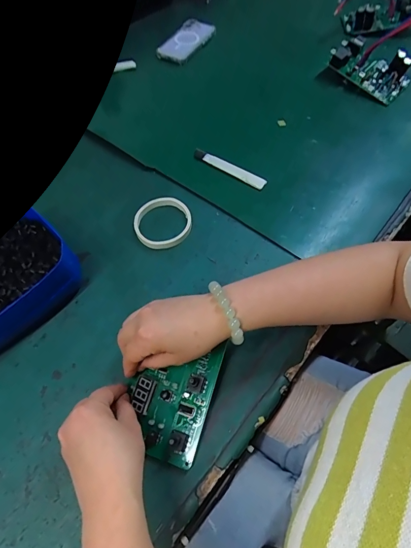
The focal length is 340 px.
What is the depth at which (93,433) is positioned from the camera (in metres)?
0.286

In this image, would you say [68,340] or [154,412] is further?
[68,340]

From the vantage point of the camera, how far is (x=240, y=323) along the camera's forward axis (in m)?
0.338

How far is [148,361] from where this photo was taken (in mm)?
371

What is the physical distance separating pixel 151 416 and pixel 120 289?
18.2 centimetres

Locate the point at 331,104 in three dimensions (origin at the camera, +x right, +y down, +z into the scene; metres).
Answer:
(0.236, -0.316, 0.638)

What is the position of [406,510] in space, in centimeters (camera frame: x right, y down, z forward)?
(10.9, 12.8, 18.5)

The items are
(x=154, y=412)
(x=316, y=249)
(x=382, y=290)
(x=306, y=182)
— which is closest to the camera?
(x=382, y=290)

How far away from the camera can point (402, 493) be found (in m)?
0.192

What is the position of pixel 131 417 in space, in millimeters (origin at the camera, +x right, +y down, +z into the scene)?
(-72, 140, 334)

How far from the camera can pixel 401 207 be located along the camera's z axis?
53.0 cm

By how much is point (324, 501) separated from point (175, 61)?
0.821 m

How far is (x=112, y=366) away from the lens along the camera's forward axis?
1.387 ft

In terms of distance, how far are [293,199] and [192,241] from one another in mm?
175

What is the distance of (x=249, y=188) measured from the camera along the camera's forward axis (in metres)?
0.562

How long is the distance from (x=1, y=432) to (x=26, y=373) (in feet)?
0.220

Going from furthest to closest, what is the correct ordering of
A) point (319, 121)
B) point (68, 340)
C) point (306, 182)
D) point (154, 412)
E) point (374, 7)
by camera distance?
point (374, 7) > point (319, 121) > point (306, 182) > point (68, 340) > point (154, 412)

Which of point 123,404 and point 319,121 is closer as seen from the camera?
point 123,404

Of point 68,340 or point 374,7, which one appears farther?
point 374,7

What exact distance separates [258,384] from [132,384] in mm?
148

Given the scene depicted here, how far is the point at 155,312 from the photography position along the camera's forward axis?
349 mm

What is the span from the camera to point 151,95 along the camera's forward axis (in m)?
0.824

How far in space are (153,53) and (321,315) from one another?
28.07 inches
